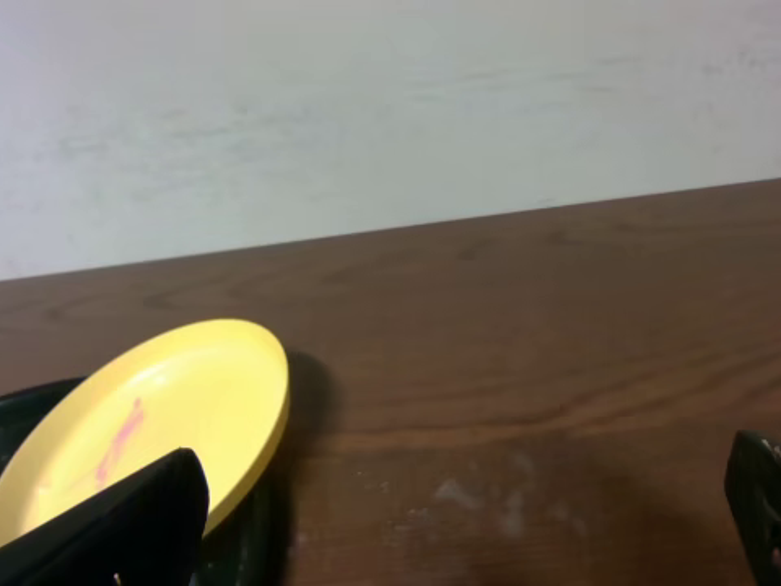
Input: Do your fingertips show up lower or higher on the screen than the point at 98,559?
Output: The fingertips are higher in the photo.
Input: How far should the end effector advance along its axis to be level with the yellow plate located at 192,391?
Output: 23.3 cm more.
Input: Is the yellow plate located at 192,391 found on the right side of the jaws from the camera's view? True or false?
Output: false
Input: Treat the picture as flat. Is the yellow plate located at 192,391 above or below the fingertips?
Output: The yellow plate located at 192,391 appears above the fingertips in the picture.
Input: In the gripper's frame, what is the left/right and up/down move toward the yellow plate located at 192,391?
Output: The gripper should go 18.3 cm to the left and 14.6 cm down.
